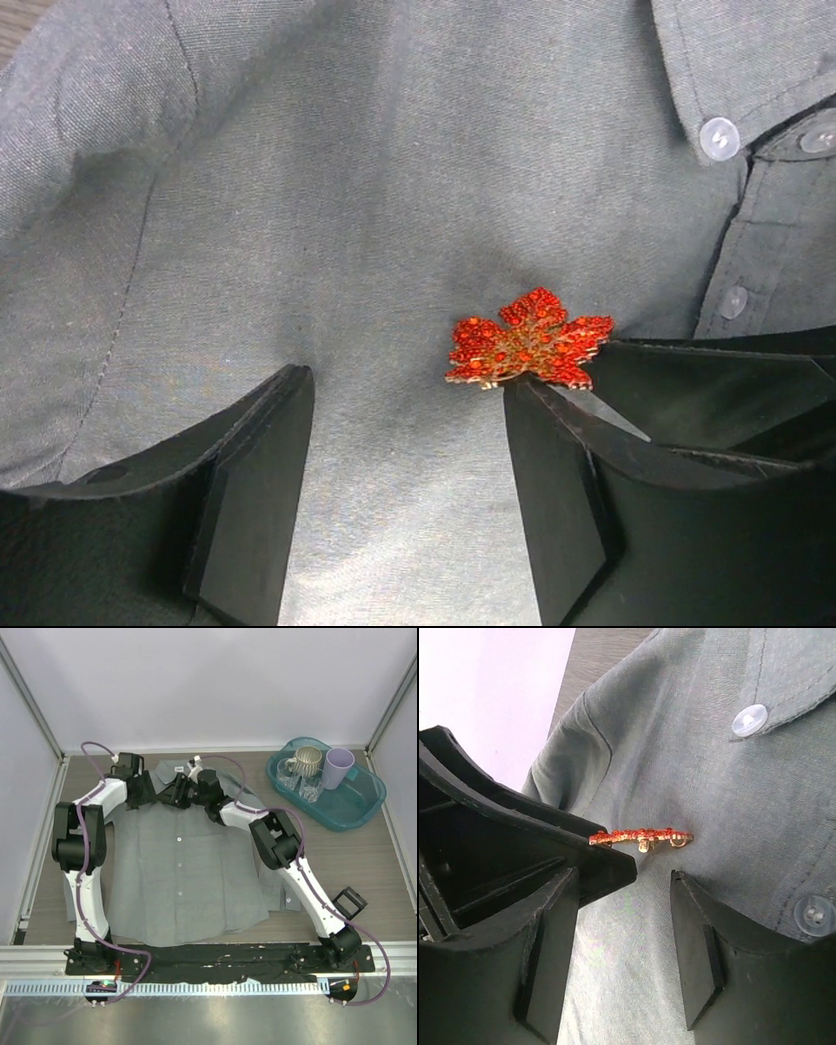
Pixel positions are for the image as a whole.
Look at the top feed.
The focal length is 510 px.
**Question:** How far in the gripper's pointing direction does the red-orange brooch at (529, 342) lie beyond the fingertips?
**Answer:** About 0.008 m along the axis.

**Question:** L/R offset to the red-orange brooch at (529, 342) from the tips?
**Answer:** Estimate: 0.036 m right.

